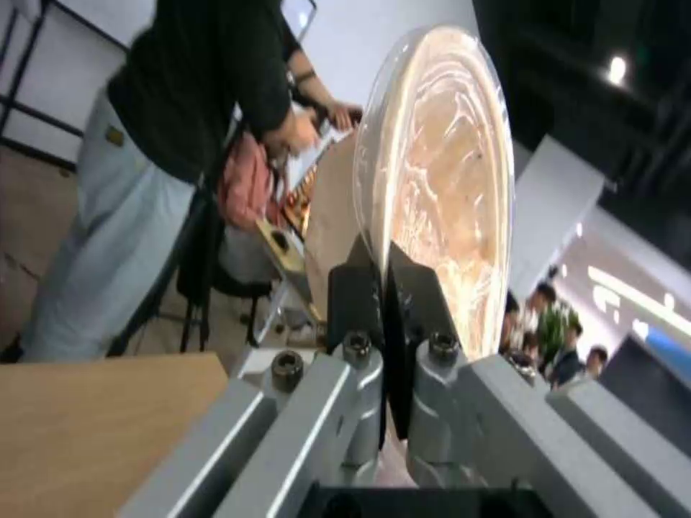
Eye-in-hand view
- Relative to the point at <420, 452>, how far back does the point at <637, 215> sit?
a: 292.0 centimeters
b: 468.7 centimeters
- b: 468.7 centimeters
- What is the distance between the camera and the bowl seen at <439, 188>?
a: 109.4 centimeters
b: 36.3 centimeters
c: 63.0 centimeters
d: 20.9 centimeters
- d: 20.9 centimeters
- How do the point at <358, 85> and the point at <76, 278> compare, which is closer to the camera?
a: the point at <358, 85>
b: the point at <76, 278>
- b: the point at <76, 278>
